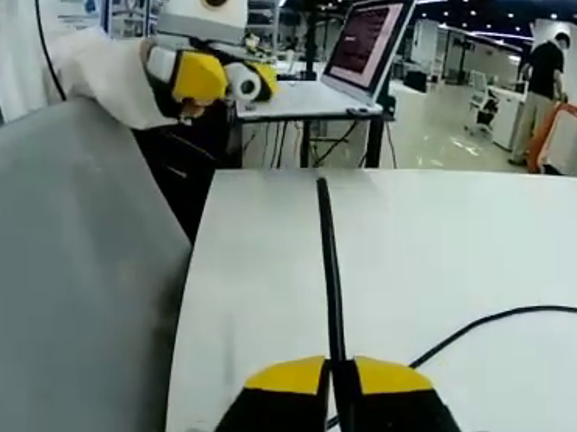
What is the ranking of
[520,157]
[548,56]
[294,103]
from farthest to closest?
[520,157]
[548,56]
[294,103]

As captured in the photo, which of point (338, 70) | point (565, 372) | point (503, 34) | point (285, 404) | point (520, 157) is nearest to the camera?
point (285, 404)

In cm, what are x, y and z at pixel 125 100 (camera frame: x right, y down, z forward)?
(-16.9, -11.4, 28.8)

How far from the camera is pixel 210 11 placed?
237mm

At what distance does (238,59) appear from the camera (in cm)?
23.7

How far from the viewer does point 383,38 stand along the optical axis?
21.81 inches

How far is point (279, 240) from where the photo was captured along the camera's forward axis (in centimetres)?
46.5

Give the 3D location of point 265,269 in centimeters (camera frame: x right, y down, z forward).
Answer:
(-3.0, 6.7, 40.8)

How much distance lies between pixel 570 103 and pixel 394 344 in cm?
282.9

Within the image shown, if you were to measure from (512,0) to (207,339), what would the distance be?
629.3 centimetres

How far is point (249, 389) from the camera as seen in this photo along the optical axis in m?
0.09

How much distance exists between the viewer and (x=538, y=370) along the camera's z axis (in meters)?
0.24

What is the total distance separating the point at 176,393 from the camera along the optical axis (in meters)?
0.25

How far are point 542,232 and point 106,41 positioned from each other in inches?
29.09

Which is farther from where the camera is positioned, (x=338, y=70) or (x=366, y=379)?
(x=338, y=70)

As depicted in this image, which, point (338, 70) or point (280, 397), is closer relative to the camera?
point (280, 397)

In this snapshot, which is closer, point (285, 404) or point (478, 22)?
point (285, 404)

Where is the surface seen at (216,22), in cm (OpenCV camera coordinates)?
(-6.9, -16.6, 24.6)

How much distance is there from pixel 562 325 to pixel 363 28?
0.70m

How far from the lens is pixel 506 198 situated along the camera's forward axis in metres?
0.60

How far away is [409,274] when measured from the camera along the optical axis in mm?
398

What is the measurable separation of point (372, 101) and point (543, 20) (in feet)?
20.09

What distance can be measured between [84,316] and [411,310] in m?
0.34
